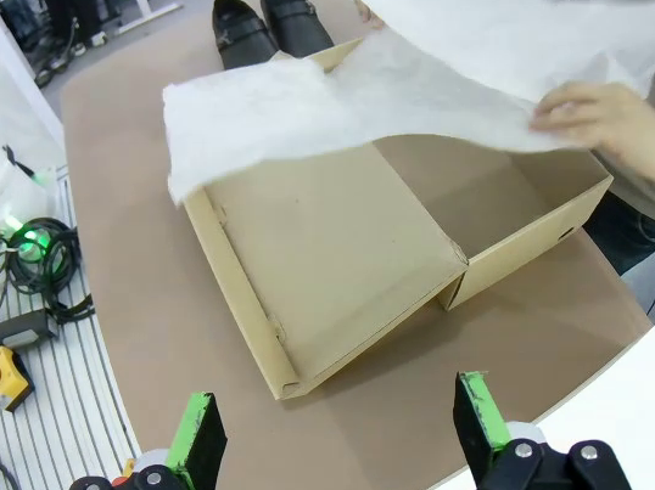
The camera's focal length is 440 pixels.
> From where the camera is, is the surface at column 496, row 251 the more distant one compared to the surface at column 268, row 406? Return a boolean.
false
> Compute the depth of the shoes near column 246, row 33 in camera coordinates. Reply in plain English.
Along the camera's viewing axis, the shoes near column 246, row 33 is 62.4 centimeters out.
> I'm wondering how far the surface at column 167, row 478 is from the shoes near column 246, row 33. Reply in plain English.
In the real scene, the shoes near column 246, row 33 and the surface at column 167, row 478 are separated by 66.5 centimeters, point to point.
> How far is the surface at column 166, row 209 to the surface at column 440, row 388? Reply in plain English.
The real-world distance between the surface at column 166, row 209 and the surface at column 440, row 388 is approximately 41.5 centimeters.
